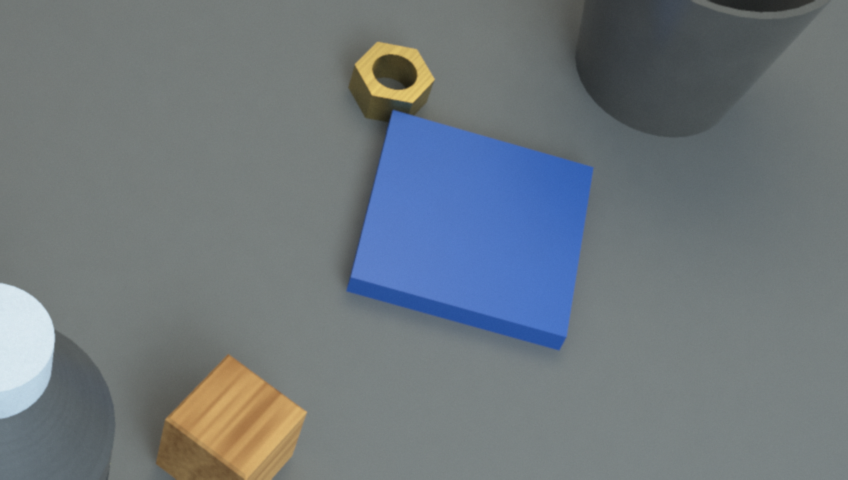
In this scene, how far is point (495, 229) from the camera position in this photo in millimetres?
634

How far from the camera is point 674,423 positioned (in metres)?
0.615

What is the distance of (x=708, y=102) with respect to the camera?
2.186 ft

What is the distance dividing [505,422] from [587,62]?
0.155 m

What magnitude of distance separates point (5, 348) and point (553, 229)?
0.856 ft

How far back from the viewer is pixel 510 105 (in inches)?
26.78

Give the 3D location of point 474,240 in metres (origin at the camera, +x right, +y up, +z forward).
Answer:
(0.017, 0.000, 0.630)

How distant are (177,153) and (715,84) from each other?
0.193 m

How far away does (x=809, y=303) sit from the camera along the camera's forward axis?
25.89 inches

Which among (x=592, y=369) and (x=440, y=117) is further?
(x=440, y=117)

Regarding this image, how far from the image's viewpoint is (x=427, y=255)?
622mm

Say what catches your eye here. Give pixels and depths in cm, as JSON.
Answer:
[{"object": "nut", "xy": [394, 68], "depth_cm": 67.0}, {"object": "block", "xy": [230, 428], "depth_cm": 54.3}]

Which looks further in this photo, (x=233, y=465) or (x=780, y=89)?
(x=780, y=89)

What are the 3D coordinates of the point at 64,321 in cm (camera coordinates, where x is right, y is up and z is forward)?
(-11.6, -2.6, 58.6)

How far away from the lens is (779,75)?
0.720 metres

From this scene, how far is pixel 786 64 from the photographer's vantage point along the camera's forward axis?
72.4 cm

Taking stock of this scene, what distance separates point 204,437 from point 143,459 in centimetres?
3.5

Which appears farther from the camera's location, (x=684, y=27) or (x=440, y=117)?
(x=440, y=117)
